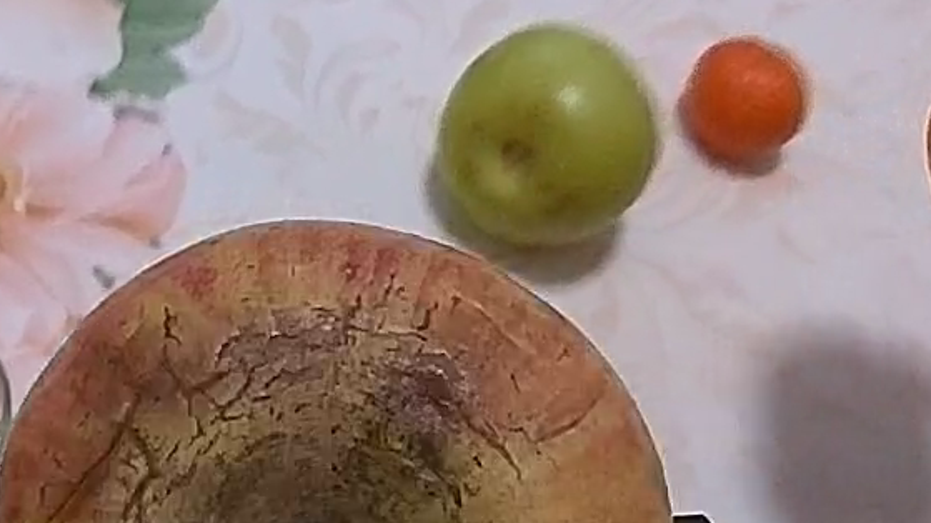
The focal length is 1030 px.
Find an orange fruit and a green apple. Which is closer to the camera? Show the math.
Orange fruit: pixel (741, 97), depth ≈ 26.9 cm
Green apple: pixel (547, 120), depth ≈ 22.7 cm
Compare the depths: 22.7 < 26.9
Closer: green apple
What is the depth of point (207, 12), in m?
0.285
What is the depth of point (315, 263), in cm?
9.6
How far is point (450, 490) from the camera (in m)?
0.087
